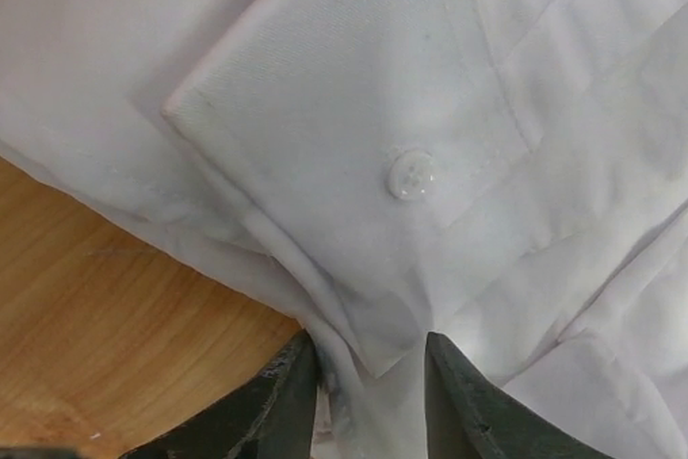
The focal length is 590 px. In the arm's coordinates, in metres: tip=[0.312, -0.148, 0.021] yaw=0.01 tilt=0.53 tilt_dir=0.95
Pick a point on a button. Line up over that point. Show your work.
Button: at (411, 173)
Where the gripper would land: (370, 343)
Gap right in the picture: about 0.005 m
Gap up in the picture: about 0.046 m
Picture right, in the arm's axes = (cos(yaw), sin(yaw)) = (cos(0.01), sin(0.01)) = (1.000, 0.010)
Picture up, in the arm's axes = (-sin(yaw), cos(yaw)) = (-0.010, 1.000)
Move = gap right * picture right + gap up * picture up = 0.005 * (1.000, 0.010) + 0.046 * (-0.010, 1.000) = (0.005, 0.046) m
New position = tip + move = (0.312, -0.148) + (0.005, 0.046) = (0.317, -0.102) m
Distance to move = sqrt(0.005^2 + 0.046^2) = 0.046 m
Lined up before the move (within 0.02 m)? 0.046 >= 0.02, so no
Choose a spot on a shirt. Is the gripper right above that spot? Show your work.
Shirt: at (566, 153)
Where the gripper would land: (370, 343)
Gap right in the picture: about 0.050 m
Gap up in the picture: about 0.045 m
Picture right, in the arm's axes = (cos(yaw), sin(yaw)) = (cos(0.01), sin(0.01)) = (1.000, 0.010)
Picture up, in the arm's axes = (-sin(yaw), cos(yaw)) = (-0.010, 1.000)
Move = gap right * picture right + gap up * picture up = 0.050 * (1.000, 0.010) + 0.045 * (-0.010, 1.000) = (0.050, 0.045) m
New position = tip + move = (0.312, -0.148) + (0.050, 0.045) = (0.362, -0.103) m
Distance to move = sqrt(0.050^2 + 0.045^2) = 0.067 m
Lined up (within 0.02 m)? 0.067 >= 0.02, so no
